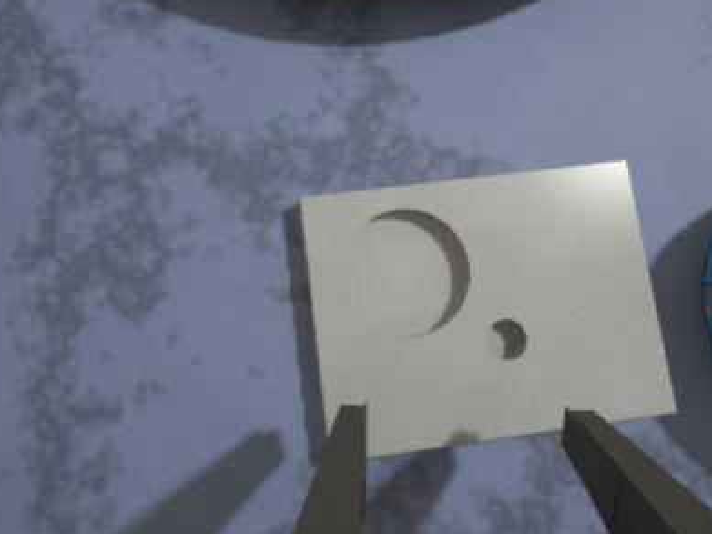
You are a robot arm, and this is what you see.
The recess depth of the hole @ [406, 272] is 0.006 meters.
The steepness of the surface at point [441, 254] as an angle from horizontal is 0°.
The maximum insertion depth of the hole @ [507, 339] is 0.007 meters.
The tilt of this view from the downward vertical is 4°.
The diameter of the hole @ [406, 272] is 0.037 meters.
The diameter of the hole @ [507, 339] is 0.012 meters.
